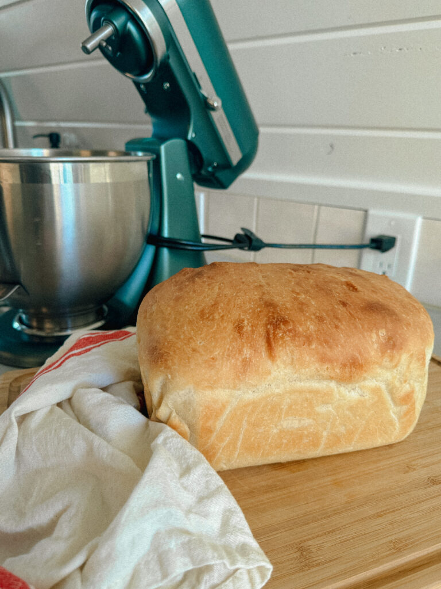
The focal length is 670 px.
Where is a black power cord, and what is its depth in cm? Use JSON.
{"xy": [260, 244], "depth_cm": 88.1}
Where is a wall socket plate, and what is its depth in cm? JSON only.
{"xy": [401, 249], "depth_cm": 91.8}
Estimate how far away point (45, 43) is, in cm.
124.6
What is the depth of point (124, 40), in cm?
77.3
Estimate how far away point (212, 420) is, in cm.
61.2
